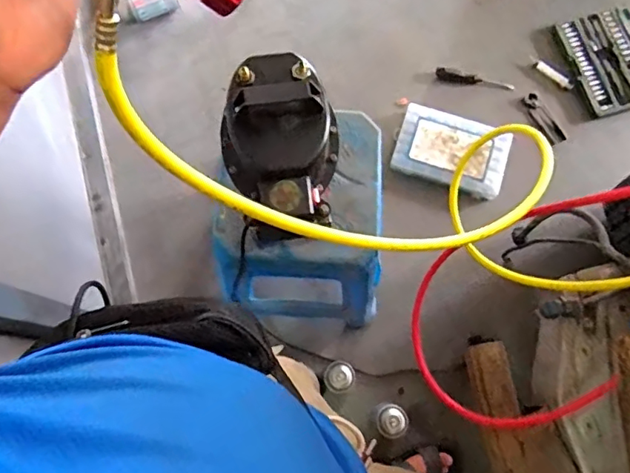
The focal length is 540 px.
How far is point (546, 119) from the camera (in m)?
1.438
